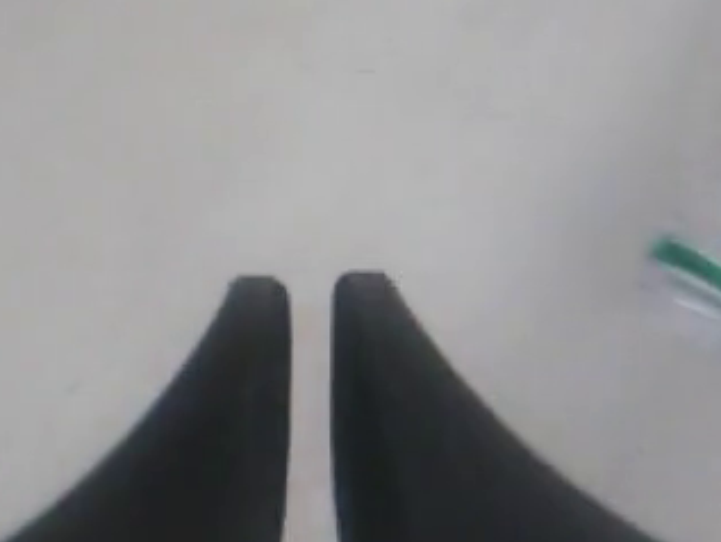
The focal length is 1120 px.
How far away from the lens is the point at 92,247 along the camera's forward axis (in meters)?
0.323

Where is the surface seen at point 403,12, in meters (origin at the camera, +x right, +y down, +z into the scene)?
(0.013, -0.074, 0.315)

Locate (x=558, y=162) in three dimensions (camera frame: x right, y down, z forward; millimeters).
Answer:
(53, -29, 303)

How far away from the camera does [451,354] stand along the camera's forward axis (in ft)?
0.992

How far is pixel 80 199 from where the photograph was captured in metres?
0.325

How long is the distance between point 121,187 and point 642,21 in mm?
154

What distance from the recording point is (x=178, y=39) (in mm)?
326

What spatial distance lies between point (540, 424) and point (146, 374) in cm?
10.8

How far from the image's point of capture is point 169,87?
325 mm

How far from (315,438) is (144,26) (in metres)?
0.131

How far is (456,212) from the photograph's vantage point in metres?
0.306

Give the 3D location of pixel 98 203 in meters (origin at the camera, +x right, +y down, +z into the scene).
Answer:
(-0.077, -0.019, 0.324)

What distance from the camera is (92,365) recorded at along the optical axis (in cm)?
31.9

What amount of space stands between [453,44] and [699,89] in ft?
0.218

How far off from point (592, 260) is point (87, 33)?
0.163 meters

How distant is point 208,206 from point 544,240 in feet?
0.311

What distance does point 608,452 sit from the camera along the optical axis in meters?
0.292

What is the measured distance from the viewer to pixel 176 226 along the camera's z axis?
319 millimetres
